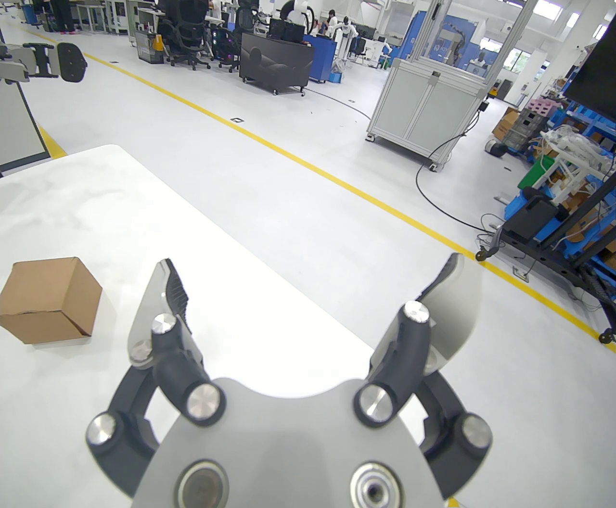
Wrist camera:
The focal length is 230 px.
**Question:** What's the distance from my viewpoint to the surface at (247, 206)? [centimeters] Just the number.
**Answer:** 146.9

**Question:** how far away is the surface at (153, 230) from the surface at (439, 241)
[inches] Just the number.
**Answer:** 70.3

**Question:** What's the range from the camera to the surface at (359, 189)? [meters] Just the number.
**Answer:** 1.939

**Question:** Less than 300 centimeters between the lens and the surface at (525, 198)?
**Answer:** yes

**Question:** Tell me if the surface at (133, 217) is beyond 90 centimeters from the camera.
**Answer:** no

